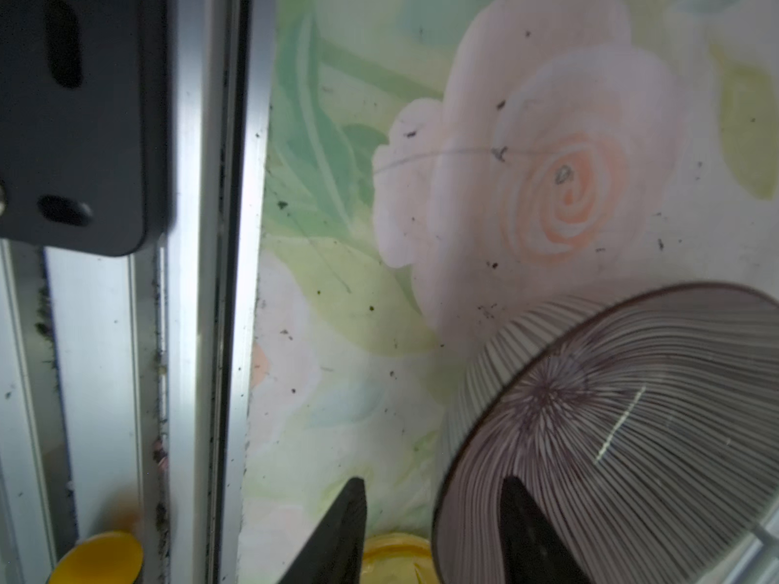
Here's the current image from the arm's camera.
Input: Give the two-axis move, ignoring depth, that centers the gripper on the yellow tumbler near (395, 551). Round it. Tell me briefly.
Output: 2 centimeters to the left and 8 centimeters down, roughly.
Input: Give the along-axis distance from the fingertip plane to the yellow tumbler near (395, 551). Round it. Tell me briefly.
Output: Around 3 centimeters forward.
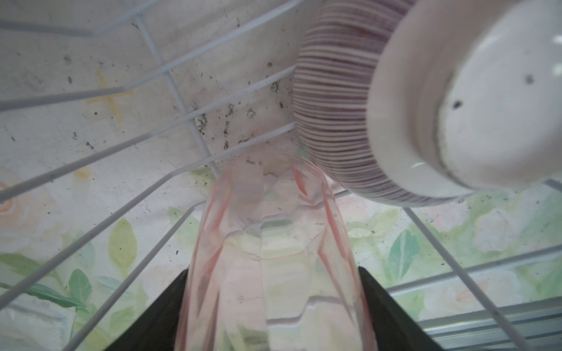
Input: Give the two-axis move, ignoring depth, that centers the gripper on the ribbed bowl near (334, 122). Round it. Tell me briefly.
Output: 2 centimeters to the right and 7 centimeters up, roughly.
